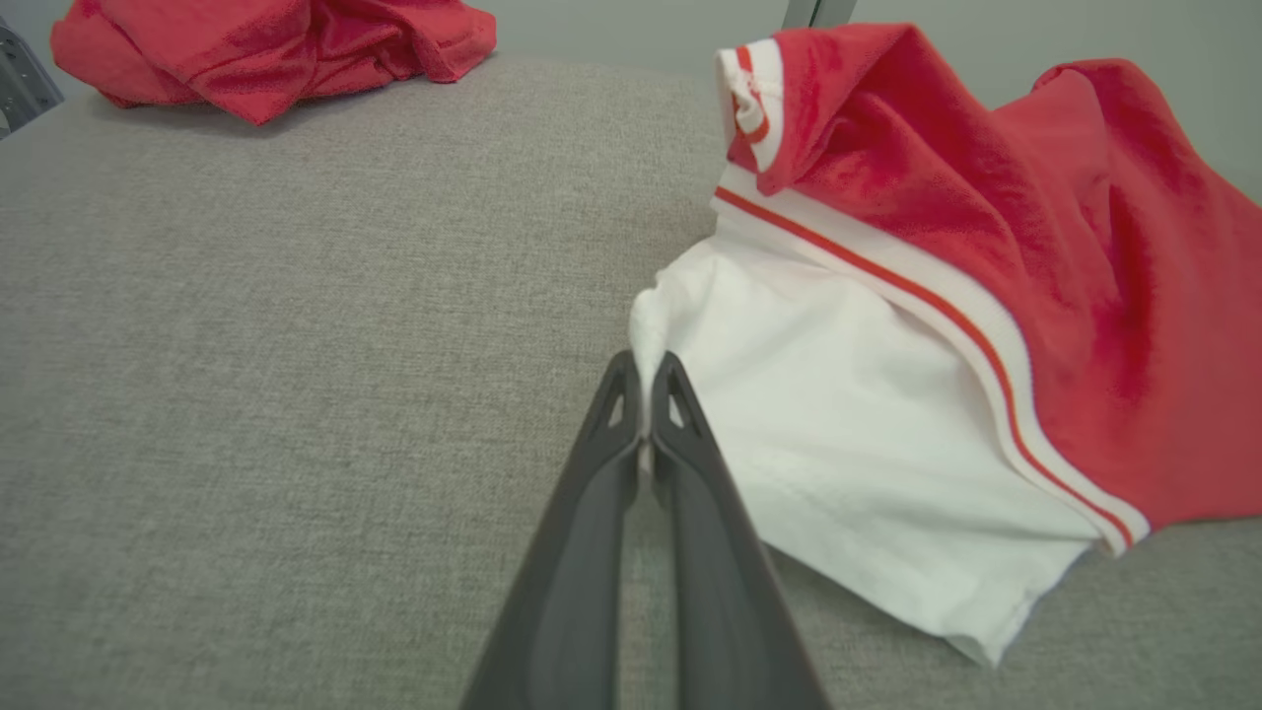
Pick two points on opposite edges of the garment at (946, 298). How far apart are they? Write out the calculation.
Real size ≈ 14.4 cm
Endpoints: (946, 67), (946, 637)
Size in the image = 637 - 67 = 570 px
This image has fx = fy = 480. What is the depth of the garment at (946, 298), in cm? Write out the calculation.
Depth = focal length * real size / size in the image = 480 * 14.4 / 570 = 12.1 cm
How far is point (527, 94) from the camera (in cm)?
26.0
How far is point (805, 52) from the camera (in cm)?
12.2
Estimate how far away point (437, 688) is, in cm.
9.8
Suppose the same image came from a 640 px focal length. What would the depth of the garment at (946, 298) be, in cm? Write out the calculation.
Depth = focal length * real size / size in the image = 640 * 14.4 / 570 = 16.2 cm
